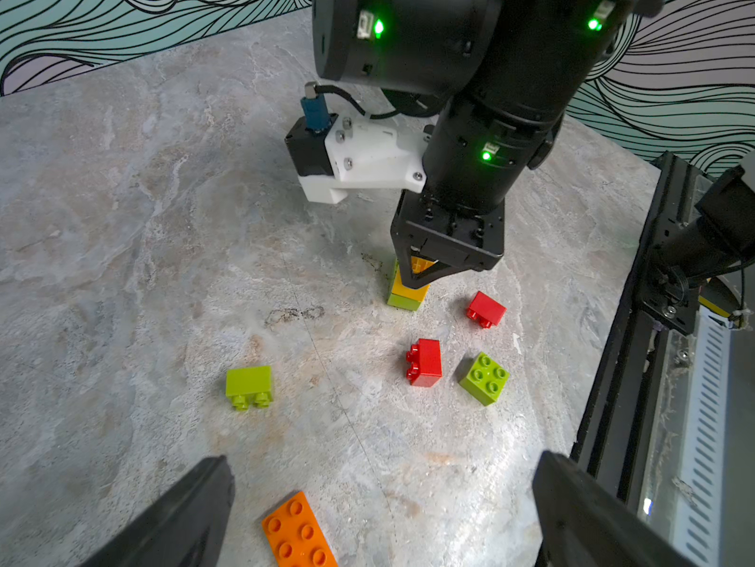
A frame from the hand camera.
1. If the arm must approach the orange brick near 294,534 from the side without crossing over the small lime brick near 483,382 in the image, should it come from the left or right?
[A] right
[B] left
[B] left
2. From the camera's view, which side of the small red studded plastic brick near 423,356 faces away from the orange brick near 294,534, left or right, so a sideways reach there won't hit the orange brick near 294,534?
[A] right
[B] left
[A] right
3. Is nudging the small lime brick near 483,382 to the left in the camera frame the way to close the gap between it and the gripper?
[A] no
[B] yes
[B] yes
